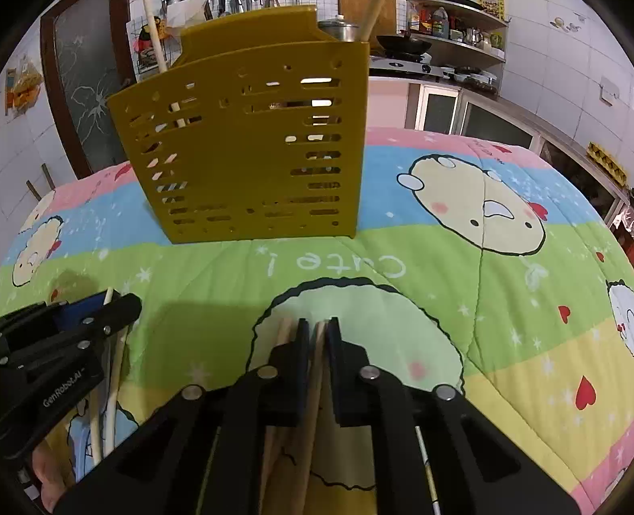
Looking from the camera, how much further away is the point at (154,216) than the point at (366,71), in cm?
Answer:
Around 10.2 cm deeper.
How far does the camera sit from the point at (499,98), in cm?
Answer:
Estimated at 102.0 cm.
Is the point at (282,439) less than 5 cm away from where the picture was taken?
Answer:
No.
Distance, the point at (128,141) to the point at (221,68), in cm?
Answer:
About 7.8 cm, straight-line.
